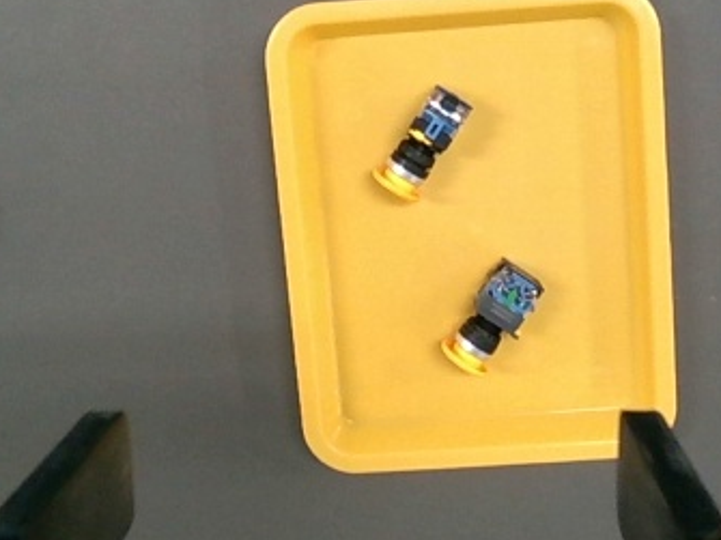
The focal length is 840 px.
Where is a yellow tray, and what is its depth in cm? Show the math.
Location: (547, 181)
Edge pixels: (284, 243), (668, 214)
Size in pixels = √((668 - 284)² + (243 - 214)²) = 385 px
Physical size ≈ 26.8 cm
Distance from the camera = focal length · physical size / size in pixels = 840 · 26.8 / 385 = 58.5 cm
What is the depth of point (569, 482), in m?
0.625
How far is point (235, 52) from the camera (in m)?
0.596
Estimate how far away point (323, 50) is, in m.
0.592
